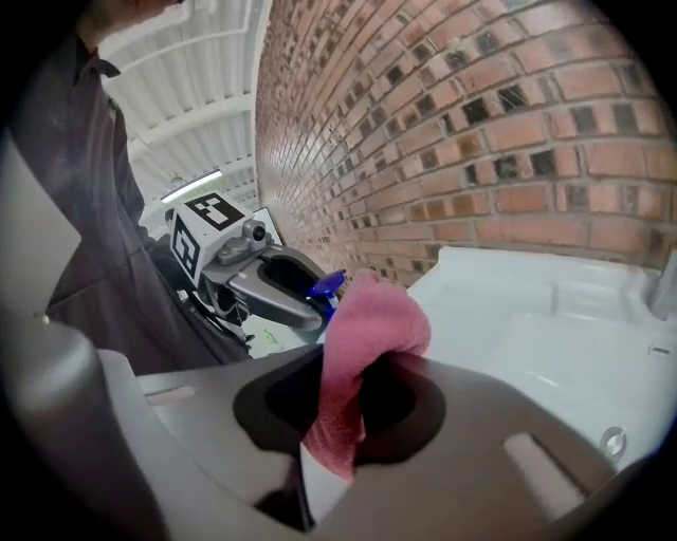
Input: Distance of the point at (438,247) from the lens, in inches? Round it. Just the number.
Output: 16
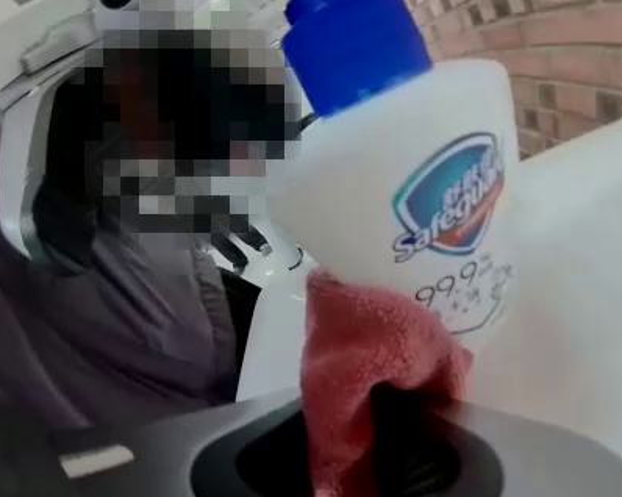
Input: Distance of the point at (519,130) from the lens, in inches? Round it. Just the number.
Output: 16
